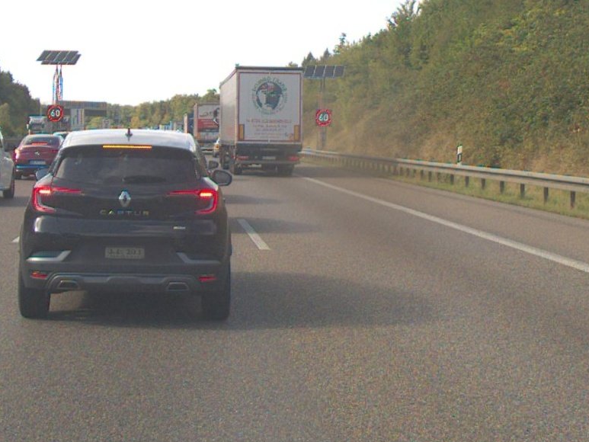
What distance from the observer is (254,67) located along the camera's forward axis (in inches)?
1815

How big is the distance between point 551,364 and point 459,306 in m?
3.01

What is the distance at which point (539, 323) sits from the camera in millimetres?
10536

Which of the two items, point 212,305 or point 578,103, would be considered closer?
point 212,305

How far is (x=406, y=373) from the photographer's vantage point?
8209mm

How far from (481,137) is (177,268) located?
41060mm

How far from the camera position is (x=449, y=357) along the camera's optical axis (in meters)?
8.91

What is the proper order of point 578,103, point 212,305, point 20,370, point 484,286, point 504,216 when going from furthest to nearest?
point 578,103 > point 504,216 > point 484,286 > point 212,305 > point 20,370

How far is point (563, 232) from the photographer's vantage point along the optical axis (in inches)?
813

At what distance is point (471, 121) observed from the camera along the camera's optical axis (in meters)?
54.8

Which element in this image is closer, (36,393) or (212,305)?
(36,393)

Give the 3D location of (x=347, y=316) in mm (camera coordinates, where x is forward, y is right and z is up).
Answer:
(10718, 449, -782)

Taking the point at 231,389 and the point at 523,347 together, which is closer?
the point at 231,389

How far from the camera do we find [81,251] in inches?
382

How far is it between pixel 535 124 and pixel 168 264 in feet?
119

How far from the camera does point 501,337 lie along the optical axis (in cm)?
981

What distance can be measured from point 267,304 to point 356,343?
2.24m

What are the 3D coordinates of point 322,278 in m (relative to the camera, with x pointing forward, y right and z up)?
(13.54, 0.30, -0.60)

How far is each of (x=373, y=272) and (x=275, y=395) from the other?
23.1 ft

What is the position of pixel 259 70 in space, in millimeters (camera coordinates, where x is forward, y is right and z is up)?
(46082, -1325, 5400)

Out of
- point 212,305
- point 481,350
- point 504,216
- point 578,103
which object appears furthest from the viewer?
point 578,103

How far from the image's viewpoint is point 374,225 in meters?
21.7

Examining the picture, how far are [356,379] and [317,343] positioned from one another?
139 cm
